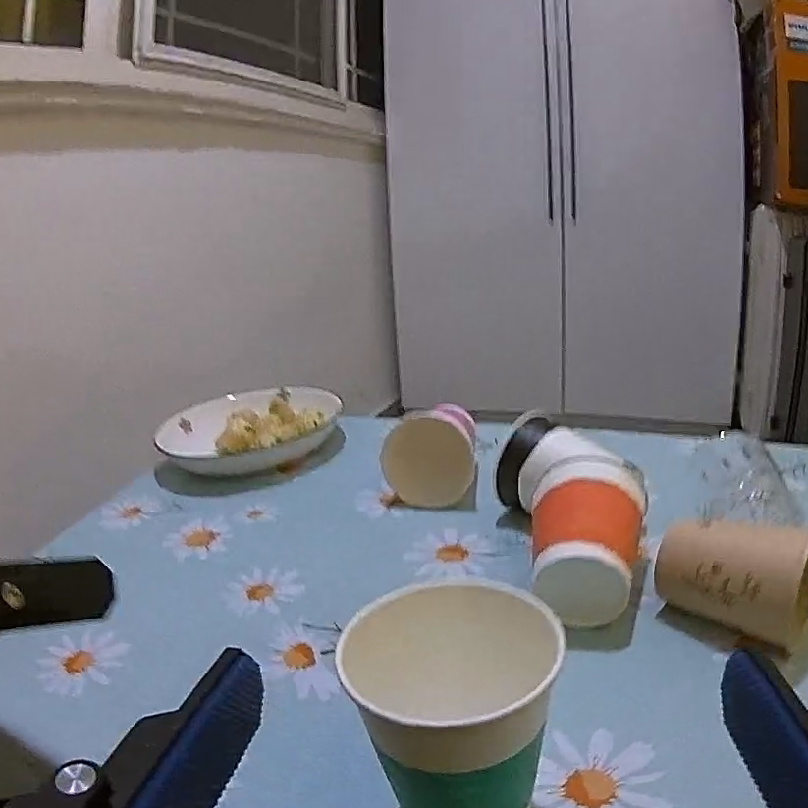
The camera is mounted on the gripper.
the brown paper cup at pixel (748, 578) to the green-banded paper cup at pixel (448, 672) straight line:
7 inches
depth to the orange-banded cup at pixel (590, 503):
14 inches
